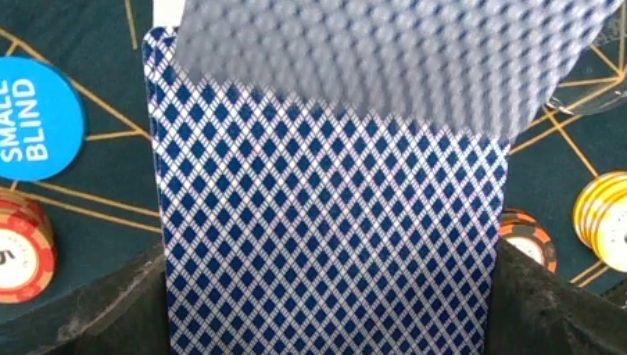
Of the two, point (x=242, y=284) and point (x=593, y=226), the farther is point (x=593, y=226).
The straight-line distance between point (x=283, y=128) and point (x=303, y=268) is three centimetres.
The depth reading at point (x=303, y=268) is eleven centimetres.
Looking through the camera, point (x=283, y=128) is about ten centimetres away.
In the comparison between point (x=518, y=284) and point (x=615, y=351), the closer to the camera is point (x=615, y=351).
